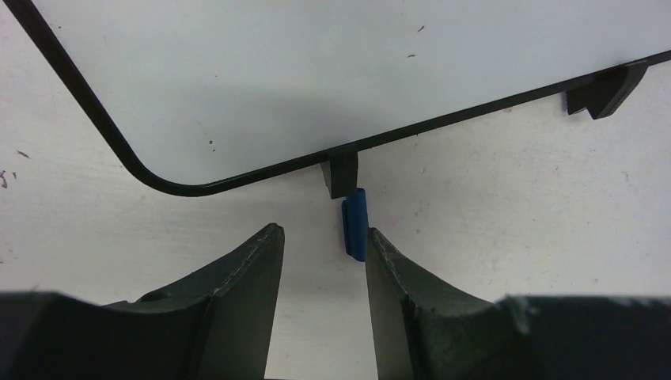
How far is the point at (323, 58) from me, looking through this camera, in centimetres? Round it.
about 12 centimeters
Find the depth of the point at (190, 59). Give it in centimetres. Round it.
about 11 centimeters
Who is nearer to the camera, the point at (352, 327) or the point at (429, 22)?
the point at (429, 22)
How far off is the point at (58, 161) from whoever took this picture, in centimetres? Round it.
about 17 centimeters
